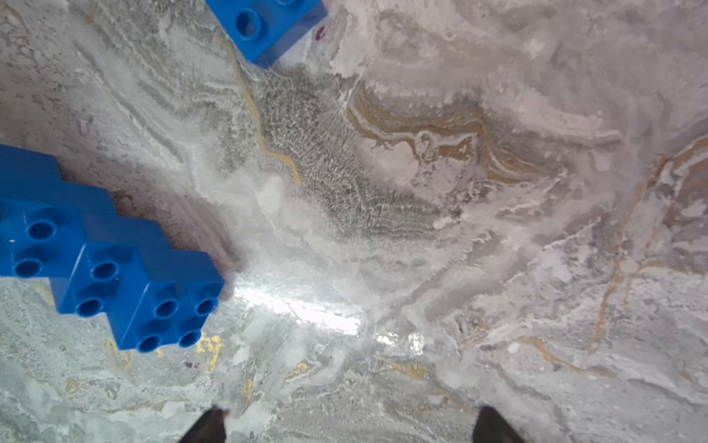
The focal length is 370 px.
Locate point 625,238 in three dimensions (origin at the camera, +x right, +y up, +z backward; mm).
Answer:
(110, -6, -155)

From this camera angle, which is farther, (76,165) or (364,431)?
(364,431)

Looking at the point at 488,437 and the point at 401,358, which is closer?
the point at 488,437

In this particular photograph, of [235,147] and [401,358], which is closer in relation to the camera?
[235,147]

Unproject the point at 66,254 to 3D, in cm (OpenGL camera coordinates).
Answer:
(-10.4, -1.1, -13.1)

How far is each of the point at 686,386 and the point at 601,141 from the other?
0.370 ft

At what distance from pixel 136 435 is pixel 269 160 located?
0.510 ft

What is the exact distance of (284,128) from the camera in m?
0.15

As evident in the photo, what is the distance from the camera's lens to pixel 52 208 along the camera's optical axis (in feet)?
0.42

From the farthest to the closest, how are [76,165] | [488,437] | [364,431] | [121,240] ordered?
[364,431]
[76,165]
[121,240]
[488,437]

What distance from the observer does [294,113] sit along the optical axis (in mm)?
148

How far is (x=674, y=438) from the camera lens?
0.18 m

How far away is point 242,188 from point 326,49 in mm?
62

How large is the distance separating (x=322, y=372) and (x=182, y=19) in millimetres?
153

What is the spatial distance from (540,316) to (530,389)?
35mm

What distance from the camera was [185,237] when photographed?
0.16m

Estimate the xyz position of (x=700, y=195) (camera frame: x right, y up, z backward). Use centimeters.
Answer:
(13.5, 1.0, -14.9)

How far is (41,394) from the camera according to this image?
0.19 metres

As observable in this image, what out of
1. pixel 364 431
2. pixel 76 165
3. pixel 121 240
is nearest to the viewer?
pixel 121 240

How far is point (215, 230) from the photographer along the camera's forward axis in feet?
0.53

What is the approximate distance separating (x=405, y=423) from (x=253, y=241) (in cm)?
11.0

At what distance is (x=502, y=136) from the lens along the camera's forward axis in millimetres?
147

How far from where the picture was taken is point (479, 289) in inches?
6.43
